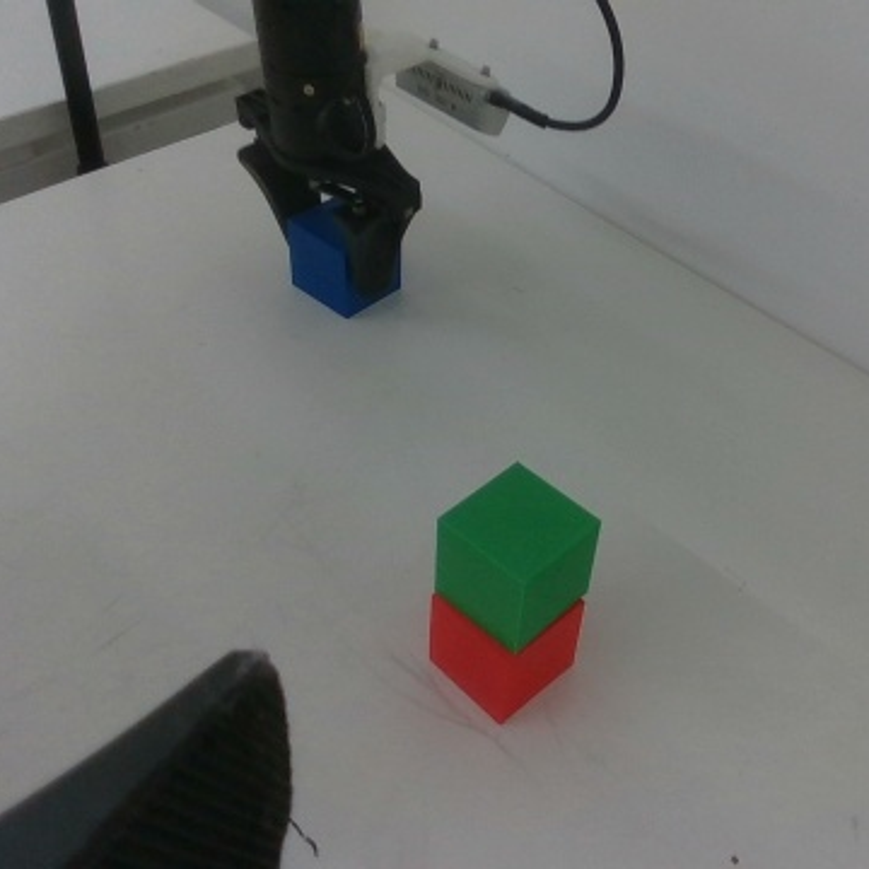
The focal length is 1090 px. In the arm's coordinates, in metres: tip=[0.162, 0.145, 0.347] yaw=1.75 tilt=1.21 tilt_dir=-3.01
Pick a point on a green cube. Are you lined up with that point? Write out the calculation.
Green cube: at (520, 532)
Spot straight below the gripper: below the image
Offset right in the image ≈ 0.005 m
Offset up in the image ≈ 0.249 m
Image right, in the arm's axes = (cos(yaw), sin(yaw)) = (cos(1.75), sin(1.75)) = (-0.178, 0.984)
Image up, in the arm's axes = (-sin(yaw), cos(yaw)) = (-0.984, -0.178)
Move = offset right · image right + offset up · image up = 0.005 · (-0.178, 0.984) + 0.249 · (-0.984, -0.178) = (-0.246, -0.039) m
New position = tip + move = (0.162, 0.145) + (-0.246, -0.039) = (-0.084, 0.106) m
Length of the move = √((-0.246)² + (-0.039)²) = 0.249 m
Lined up (within 0.02 m)? 0.249 ≥ 0.02, so no
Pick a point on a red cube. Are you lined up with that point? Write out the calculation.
Red cube: at (498, 674)
Spot straight below the gripper: below the image
Offset right in the image ≈ 0.004 m
Offset up in the image ≈ 0.232 m
Image right, in the arm's axes = (cos(yaw), sin(yaw)) = (cos(1.75), sin(1.75)) = (-0.178, 0.984)
Image up, in the arm's axes = (-sin(yaw), cos(yaw)) = (-0.984, -0.178)
Move = offset right · image right + offset up · image up = 0.004 · (-0.178, 0.984) + 0.232 · (-0.984, -0.178) = (-0.229, -0.037) m
New position = tip + move = (0.162, 0.145) + (-0.229, -0.037) = (-0.067, 0.108) m
Length of the move = √((-0.229)² + (-0.037)²) = 0.232 m
Lined up (within 0.02 m)? 0.232 ≥ 0.02, so no
